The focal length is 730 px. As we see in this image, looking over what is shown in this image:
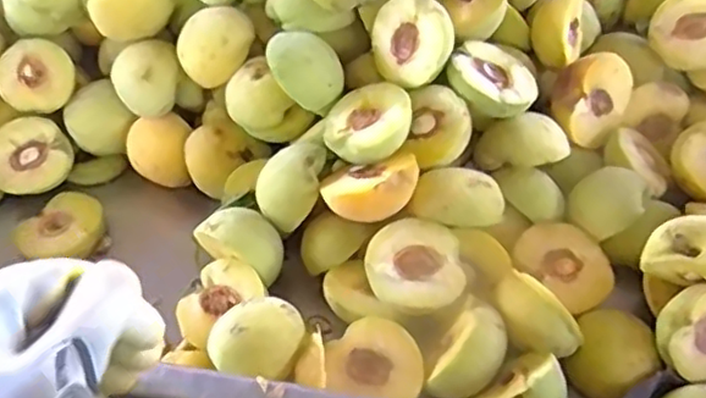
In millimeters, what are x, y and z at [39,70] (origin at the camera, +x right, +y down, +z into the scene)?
(-234, -96, 552)

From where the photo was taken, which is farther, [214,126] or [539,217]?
[214,126]

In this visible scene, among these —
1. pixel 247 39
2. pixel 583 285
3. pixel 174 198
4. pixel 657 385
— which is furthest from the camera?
pixel 174 198

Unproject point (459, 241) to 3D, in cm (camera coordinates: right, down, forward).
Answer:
(6.5, 2.6, 44.4)

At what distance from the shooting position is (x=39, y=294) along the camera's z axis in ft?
1.060

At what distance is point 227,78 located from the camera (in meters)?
0.518

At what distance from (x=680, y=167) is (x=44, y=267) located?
16.07 inches

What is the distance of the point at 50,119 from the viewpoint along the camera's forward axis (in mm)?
557

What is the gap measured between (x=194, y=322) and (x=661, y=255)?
27.6 cm

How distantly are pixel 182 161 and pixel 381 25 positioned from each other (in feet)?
0.575

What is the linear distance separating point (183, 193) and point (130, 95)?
0.285 feet

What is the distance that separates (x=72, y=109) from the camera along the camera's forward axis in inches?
21.89

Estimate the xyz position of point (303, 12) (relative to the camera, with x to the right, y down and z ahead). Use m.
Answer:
(-0.034, -0.127, 0.499)

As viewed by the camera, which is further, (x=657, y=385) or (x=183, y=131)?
(x=183, y=131)

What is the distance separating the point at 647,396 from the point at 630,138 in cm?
19.0

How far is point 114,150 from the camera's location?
0.562 m

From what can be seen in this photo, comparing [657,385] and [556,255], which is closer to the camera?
[657,385]

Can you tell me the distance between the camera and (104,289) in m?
0.327

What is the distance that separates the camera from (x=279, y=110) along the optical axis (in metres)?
0.502

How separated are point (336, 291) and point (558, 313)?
0.131 m

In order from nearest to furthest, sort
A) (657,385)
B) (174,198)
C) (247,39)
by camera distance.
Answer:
(657,385), (247,39), (174,198)

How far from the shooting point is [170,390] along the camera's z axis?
15.14 inches

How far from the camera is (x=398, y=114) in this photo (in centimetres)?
45.9
